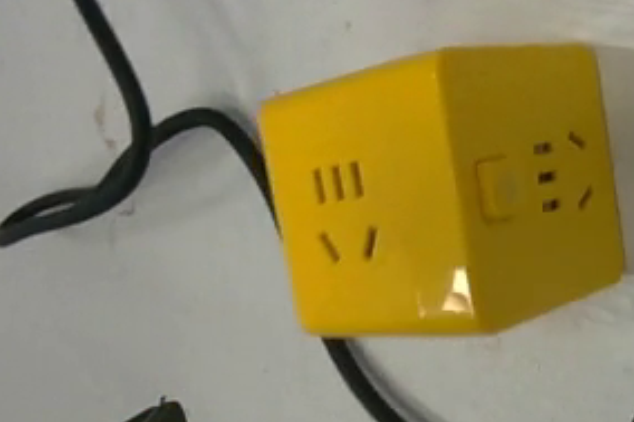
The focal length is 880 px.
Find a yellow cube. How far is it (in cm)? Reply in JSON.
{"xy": [440, 179], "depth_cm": 18.0}
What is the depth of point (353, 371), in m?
0.29
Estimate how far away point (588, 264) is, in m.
0.21
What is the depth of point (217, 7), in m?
0.31
